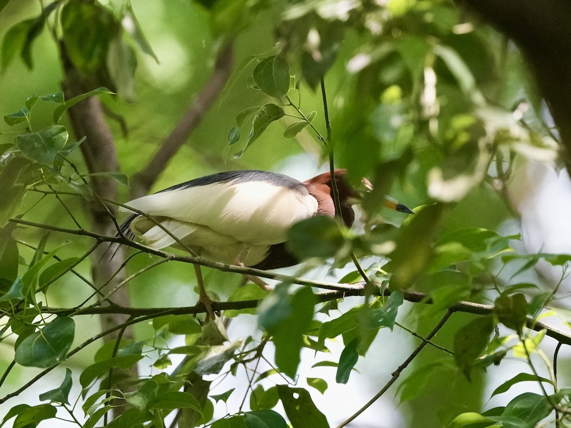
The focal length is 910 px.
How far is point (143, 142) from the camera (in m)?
1.438
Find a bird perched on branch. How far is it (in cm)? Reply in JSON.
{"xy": [238, 216], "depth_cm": 103.3}
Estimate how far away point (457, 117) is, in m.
0.542
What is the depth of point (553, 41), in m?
0.530
